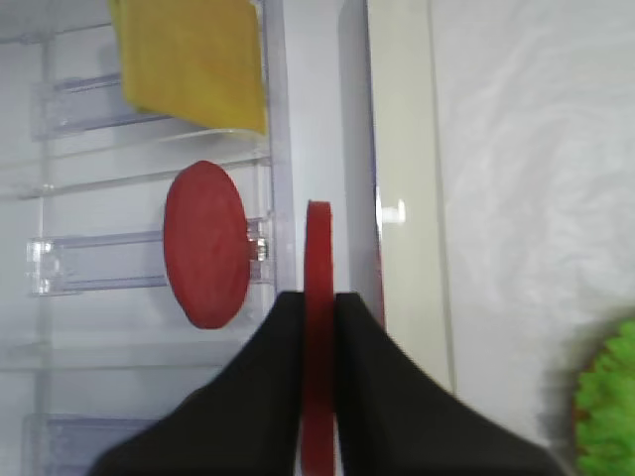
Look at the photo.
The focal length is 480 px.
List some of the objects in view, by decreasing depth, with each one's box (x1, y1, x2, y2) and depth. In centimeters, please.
1. white plastic bin: [0, 0, 296, 476], 33.2 cm
2. yellow sponge: [108, 0, 267, 134], 24.8 cm
3. red oval object: [164, 162, 250, 328], 23.7 cm
4. green fuzzy object: [575, 321, 635, 476], 21.6 cm
5. red oval object: [301, 202, 334, 476], 10.2 cm

